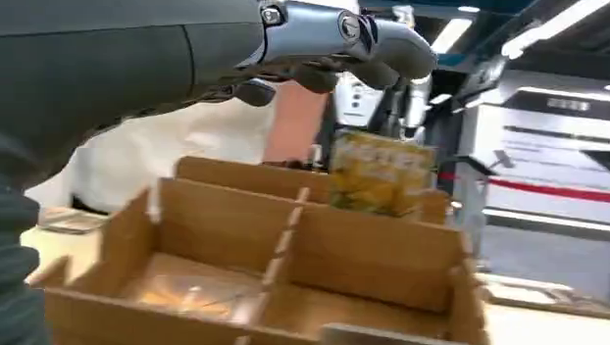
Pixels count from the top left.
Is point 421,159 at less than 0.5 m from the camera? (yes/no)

yes

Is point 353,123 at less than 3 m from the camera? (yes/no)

yes

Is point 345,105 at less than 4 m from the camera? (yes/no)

yes

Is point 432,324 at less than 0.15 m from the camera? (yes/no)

no

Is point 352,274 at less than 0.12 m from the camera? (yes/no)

no

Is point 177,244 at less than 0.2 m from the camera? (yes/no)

no

